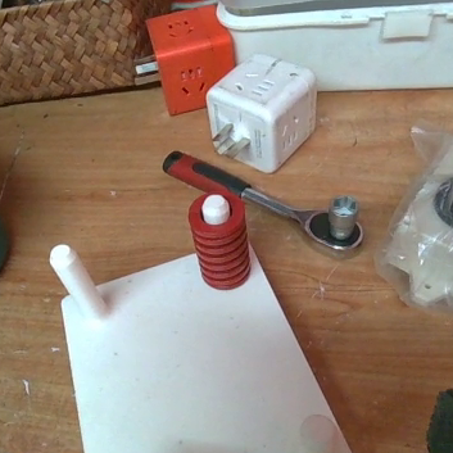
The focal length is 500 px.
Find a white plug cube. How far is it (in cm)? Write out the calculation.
Position in the image: (262, 112)
Endpoints: (238, 161), (283, 60)
Apparent size = √((283 − 238)² + (161 − 60)²) = 111 px
Physical size ≈ 7.6 cm
Distance from the camera = focal length × physical size / apparent size = 500 × 7.6 / 111 = 34.2 cm
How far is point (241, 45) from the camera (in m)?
0.378
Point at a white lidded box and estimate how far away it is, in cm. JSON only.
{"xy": [410, 3], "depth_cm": 33.7}
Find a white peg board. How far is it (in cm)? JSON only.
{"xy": [191, 388], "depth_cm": 25.5}
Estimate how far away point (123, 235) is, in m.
0.345
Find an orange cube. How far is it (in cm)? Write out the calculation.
Position in the image: (181, 48)
Endpoints: (159, 67), (234, 49)
Apparent size = √((234 − 159)² + (67 − 49)²) = 77 px
Physical size ≈ 5.9 cm
Distance from the camera = focal length × physical size / apparent size = 500 × 5.9 / 77 = 38.3 cm
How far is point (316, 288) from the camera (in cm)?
29.9
